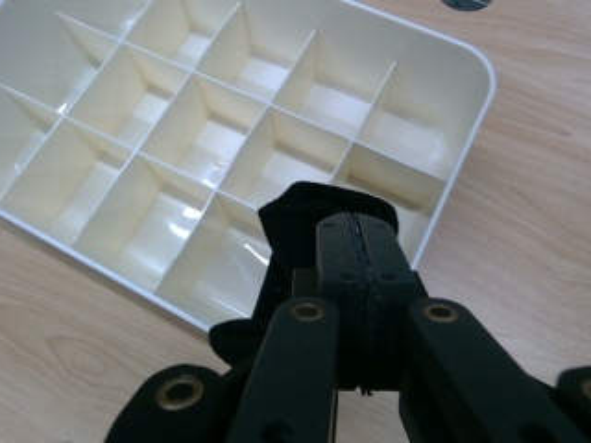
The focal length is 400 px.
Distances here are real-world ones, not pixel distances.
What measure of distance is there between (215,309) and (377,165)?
13.7 cm

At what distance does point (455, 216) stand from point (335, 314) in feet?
0.719

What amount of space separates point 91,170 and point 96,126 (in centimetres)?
3.3

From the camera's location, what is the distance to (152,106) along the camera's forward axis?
311mm

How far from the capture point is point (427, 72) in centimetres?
24.4

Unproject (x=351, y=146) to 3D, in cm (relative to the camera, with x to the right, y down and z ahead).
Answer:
(3.4, -4.4, 23.7)

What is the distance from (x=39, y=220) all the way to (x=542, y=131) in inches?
13.89

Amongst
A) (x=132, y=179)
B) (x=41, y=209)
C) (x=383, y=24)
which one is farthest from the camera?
(x=41, y=209)

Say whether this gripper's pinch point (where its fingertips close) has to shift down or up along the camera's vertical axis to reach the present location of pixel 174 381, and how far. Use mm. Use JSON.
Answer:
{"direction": "down", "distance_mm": 17}

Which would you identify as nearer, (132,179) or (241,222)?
(132,179)

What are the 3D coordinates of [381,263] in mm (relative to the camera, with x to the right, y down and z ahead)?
(19, 9, 88)

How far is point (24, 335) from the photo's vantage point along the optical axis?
27.0cm

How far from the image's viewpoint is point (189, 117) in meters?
0.279

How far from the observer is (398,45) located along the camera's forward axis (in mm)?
238

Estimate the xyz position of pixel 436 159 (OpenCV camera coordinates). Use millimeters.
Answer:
(98, -43, 274)

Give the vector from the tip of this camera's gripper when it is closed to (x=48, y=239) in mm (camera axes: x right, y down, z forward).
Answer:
(-136, 2, 91)

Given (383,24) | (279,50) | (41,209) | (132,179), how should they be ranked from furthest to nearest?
1. (279,50)
2. (41,209)
3. (132,179)
4. (383,24)

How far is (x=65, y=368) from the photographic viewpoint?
26.1 centimetres

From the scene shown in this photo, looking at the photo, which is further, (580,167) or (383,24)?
(580,167)

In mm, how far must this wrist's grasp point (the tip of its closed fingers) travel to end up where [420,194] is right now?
154

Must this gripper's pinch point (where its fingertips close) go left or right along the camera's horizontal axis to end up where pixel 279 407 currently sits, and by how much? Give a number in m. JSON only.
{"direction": "left", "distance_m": 0.017}

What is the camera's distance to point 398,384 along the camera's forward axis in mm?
82

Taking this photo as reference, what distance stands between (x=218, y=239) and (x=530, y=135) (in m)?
0.231

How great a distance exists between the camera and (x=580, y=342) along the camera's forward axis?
9.23 inches

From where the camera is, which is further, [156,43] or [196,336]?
[156,43]

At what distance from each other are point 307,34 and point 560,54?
0.196 meters

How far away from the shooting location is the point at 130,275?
0.885 ft
